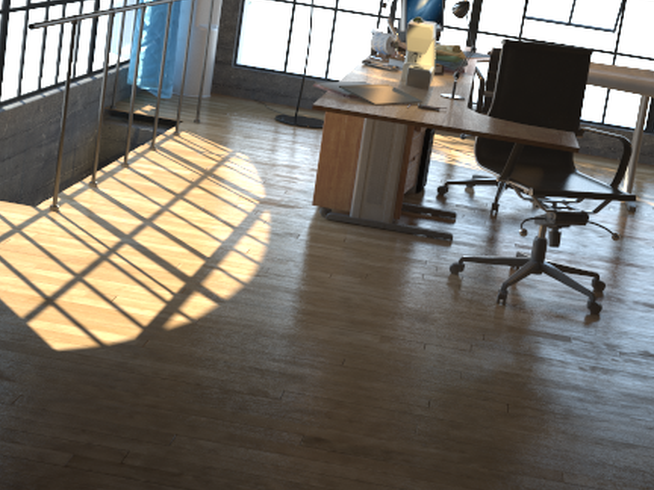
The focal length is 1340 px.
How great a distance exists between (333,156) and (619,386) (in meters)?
2.17

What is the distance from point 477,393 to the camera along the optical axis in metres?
4.26

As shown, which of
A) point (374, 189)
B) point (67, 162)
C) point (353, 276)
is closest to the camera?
point (353, 276)

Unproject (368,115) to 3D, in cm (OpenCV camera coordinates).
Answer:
(15, -46, 476)

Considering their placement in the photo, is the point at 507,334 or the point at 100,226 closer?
the point at 507,334

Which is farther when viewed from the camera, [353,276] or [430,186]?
[430,186]

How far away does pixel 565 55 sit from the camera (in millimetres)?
5595

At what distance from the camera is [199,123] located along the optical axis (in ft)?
27.5

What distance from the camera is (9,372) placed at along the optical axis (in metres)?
3.88

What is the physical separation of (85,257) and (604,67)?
396 centimetres

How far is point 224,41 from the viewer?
961 cm

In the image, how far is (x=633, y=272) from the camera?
242 inches

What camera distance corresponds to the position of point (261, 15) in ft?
82.4

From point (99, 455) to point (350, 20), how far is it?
20438mm

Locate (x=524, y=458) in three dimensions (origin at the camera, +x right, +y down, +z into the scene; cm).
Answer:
(56, 60, 380)

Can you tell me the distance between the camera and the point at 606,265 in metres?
6.22

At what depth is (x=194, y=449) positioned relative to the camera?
11.6ft

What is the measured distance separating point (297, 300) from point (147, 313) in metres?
0.64

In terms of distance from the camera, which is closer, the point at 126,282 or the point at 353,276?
the point at 126,282

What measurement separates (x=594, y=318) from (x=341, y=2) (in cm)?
1930

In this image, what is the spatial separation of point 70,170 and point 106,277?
3.19 meters

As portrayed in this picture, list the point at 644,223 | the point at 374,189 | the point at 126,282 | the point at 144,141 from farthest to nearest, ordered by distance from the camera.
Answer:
1. the point at 144,141
2. the point at 644,223
3. the point at 374,189
4. the point at 126,282

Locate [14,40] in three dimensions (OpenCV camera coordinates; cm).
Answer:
(-428, -282, 1831)
